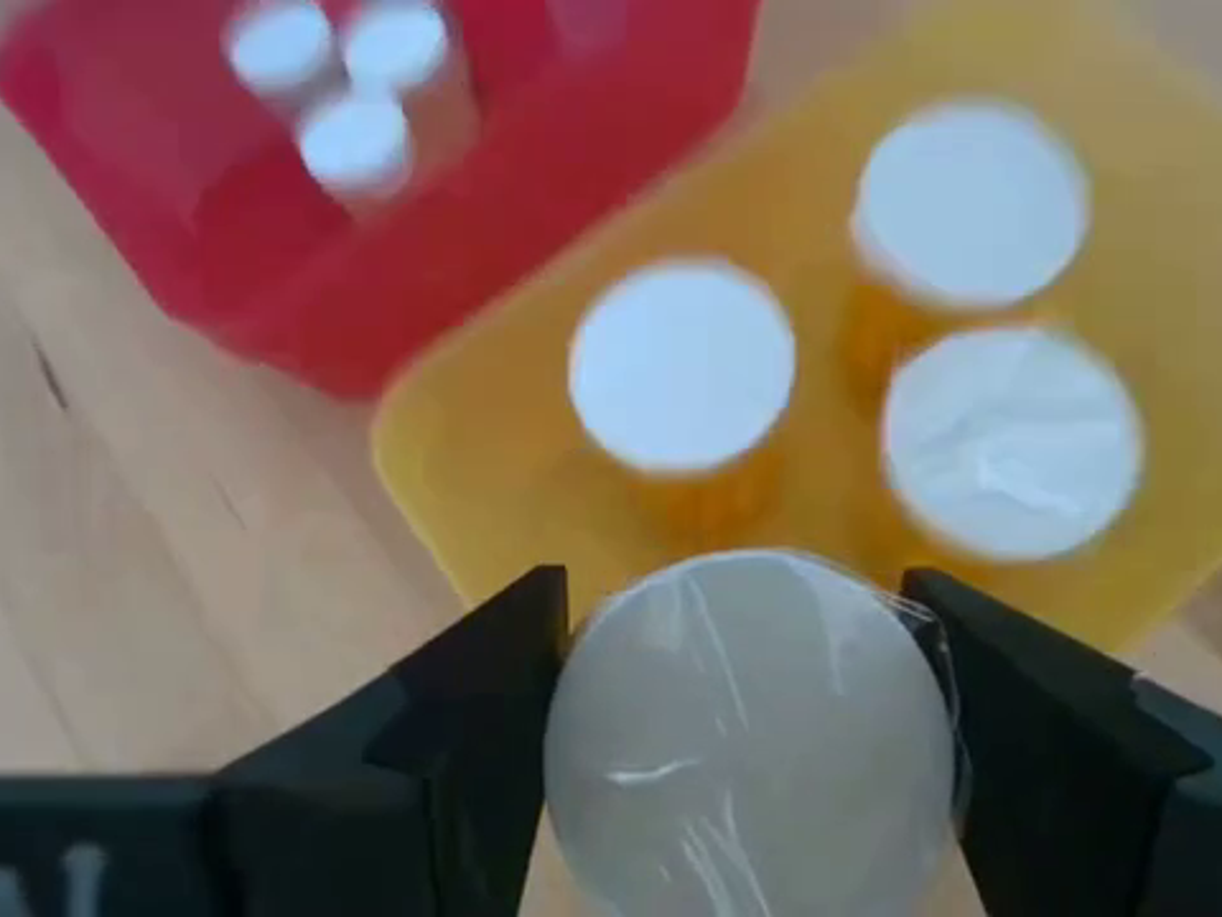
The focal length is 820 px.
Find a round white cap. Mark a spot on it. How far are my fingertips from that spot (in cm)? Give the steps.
Where the fingertips would meet: at (744, 601), depth: about 10.9 cm
Round white cap: at (976, 194), depth: about 16.8 cm
Ahead = object depth - fingertip depth = 16.8 - 10.9 = 5.9 cm
Right of the fingertips: about 5.3 cm
Down from the fingertips: about -7.3 cm
Total distance = sqrt(ahead^2 + right^2 + down^2) = sqrt(5.9^2 + 5.3^2 + (-7.3)^2) = 10.8 cm
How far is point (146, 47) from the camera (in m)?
0.237
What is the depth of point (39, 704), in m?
0.221
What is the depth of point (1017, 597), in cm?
16.1
